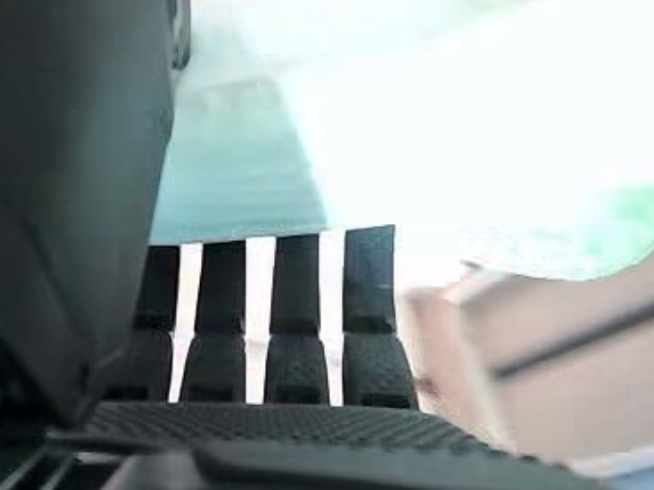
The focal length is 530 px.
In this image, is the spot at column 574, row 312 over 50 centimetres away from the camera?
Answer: No
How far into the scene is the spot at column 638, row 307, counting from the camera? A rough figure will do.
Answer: 31 centimetres
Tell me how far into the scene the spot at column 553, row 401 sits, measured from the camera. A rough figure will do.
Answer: 34 centimetres
